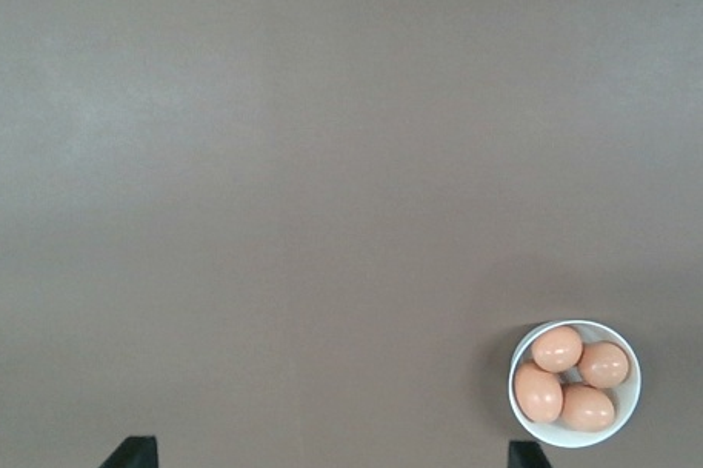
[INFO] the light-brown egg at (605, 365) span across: 4 centimetres.
